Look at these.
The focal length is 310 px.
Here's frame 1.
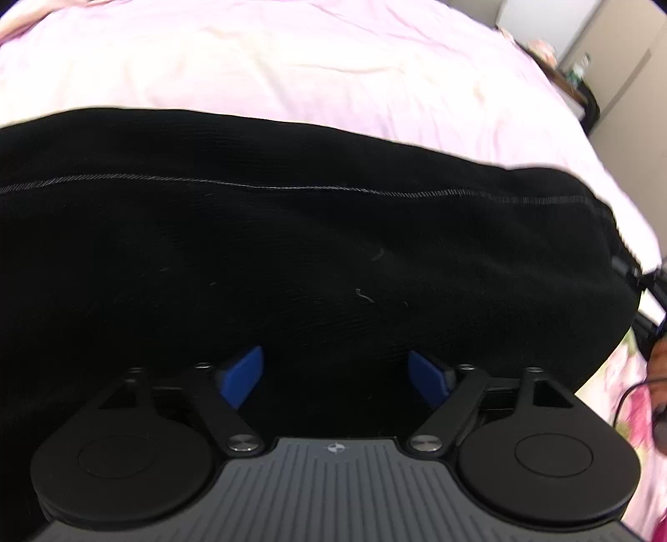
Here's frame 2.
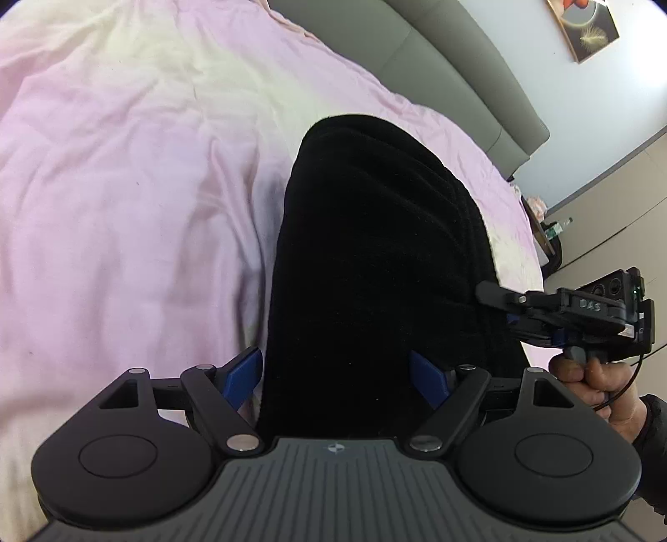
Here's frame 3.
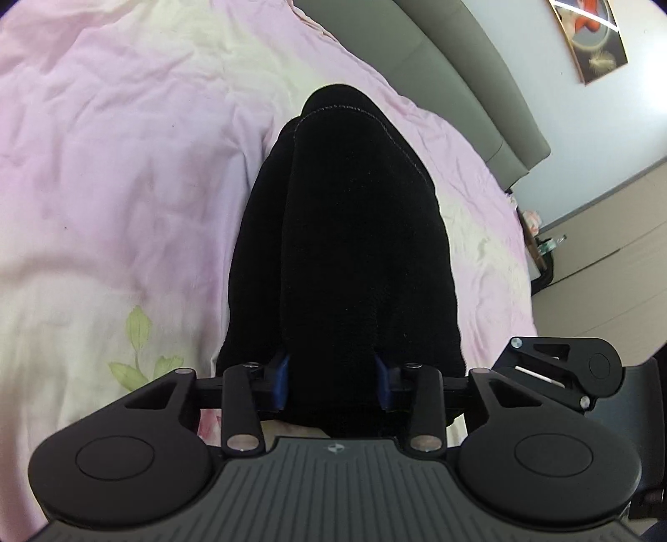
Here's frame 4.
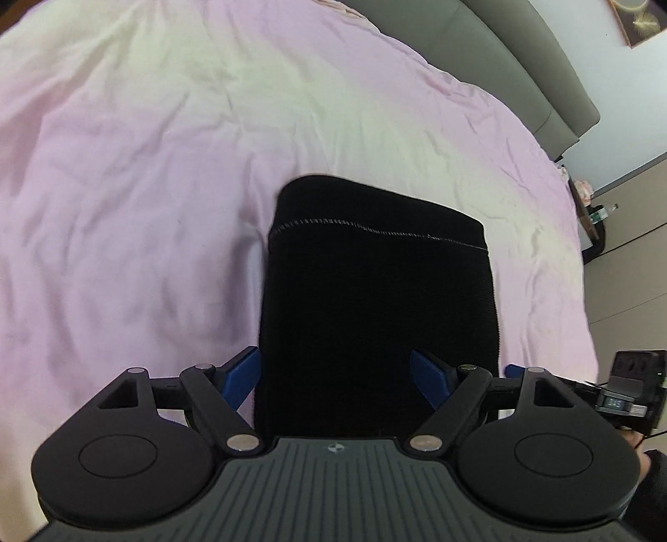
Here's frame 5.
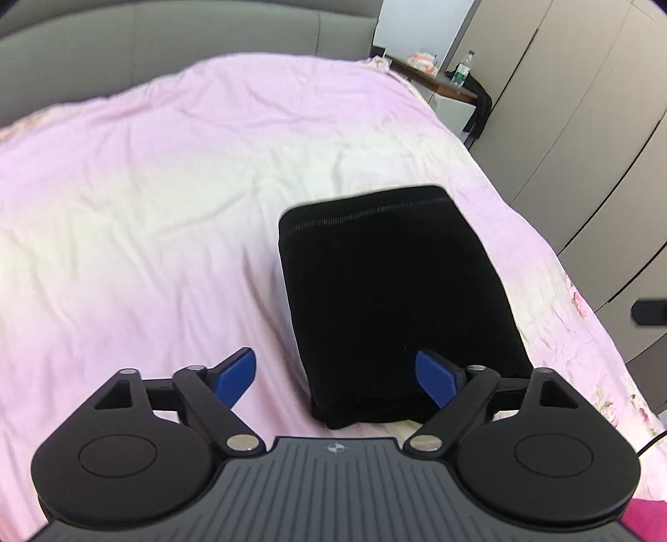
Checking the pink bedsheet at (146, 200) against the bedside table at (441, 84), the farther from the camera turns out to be the bedside table.
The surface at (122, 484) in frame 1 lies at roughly 3.9 cm from the camera.
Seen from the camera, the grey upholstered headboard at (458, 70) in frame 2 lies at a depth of 95.9 cm.
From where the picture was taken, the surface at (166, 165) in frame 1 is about 14.2 cm away.
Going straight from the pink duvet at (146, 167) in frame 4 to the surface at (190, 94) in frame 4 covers 10.0 cm.
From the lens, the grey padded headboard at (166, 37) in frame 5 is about 57.9 cm away.
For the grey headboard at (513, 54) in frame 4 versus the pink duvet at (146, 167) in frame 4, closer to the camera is the pink duvet.
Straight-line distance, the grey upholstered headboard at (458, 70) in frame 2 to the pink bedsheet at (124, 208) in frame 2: 125.8 cm.
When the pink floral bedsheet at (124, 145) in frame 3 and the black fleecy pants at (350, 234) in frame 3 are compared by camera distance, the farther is the pink floral bedsheet.
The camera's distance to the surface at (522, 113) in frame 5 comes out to 163.8 cm.
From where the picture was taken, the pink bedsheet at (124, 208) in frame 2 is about 17.1 cm away.
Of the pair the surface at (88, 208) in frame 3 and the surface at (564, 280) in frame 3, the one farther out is the surface at (564, 280) in frame 3.
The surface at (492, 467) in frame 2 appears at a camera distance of 4.8 cm.
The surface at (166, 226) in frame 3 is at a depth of 19.2 cm.
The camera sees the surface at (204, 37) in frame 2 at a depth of 31.6 cm.
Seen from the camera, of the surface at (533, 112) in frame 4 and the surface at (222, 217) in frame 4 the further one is the surface at (533, 112) in frame 4.
